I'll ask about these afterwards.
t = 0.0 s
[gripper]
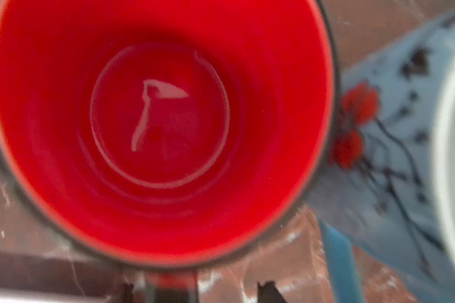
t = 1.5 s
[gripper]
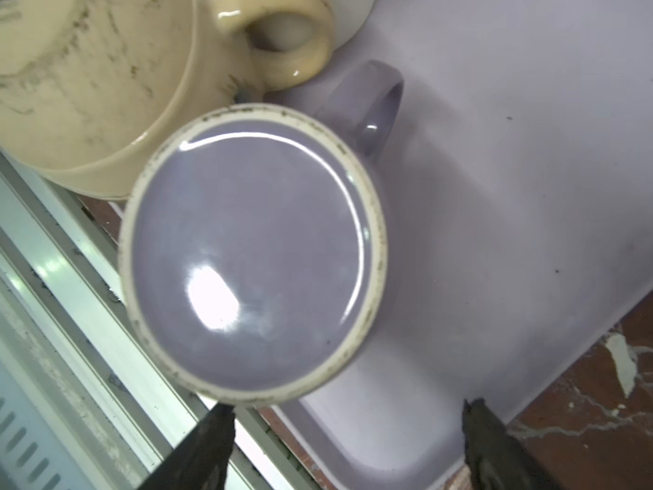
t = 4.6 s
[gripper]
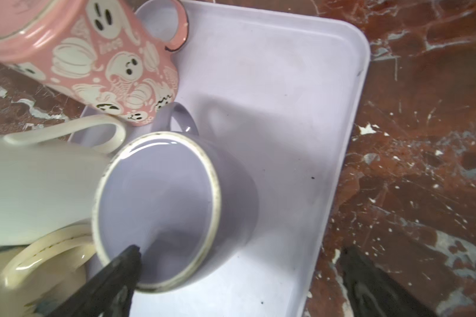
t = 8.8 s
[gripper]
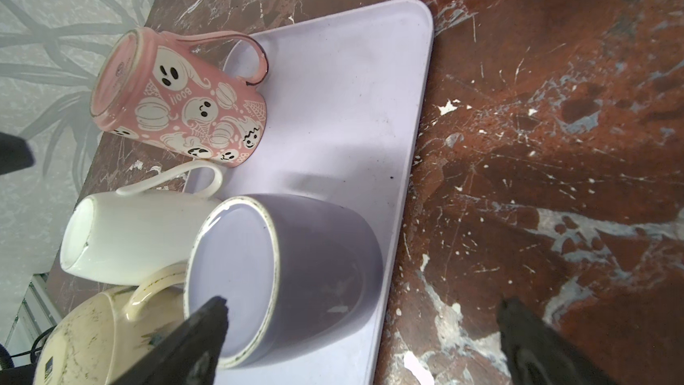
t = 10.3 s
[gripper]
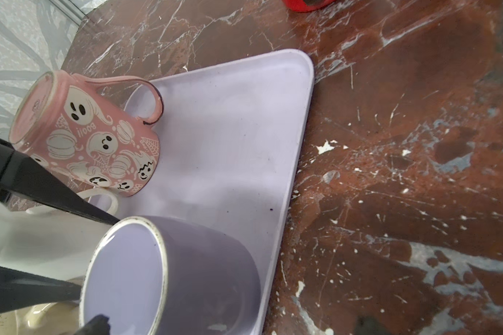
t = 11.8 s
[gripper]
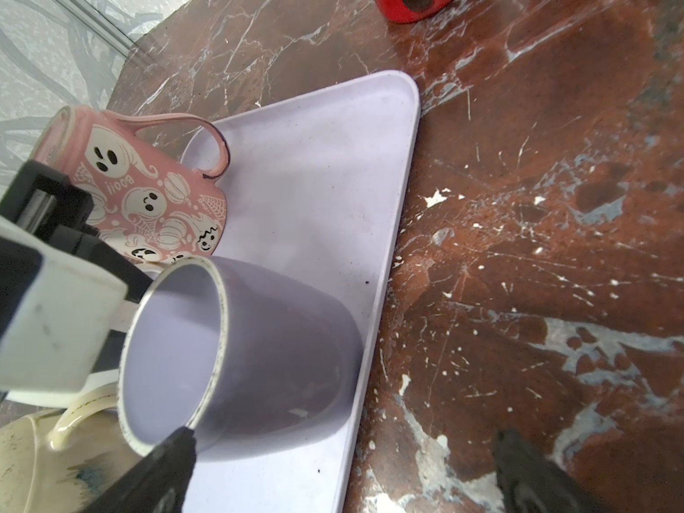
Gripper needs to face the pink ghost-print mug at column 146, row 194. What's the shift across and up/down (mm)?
left 139, then up 34
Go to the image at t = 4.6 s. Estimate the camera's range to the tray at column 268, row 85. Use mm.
200
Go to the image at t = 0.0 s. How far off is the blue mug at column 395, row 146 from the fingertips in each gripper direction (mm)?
right 50, then up 56, then back 4
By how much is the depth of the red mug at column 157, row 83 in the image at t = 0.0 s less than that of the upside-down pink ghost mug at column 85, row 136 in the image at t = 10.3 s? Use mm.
84
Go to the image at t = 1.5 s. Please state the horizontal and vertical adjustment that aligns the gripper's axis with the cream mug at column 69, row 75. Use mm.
left 77, then up 85
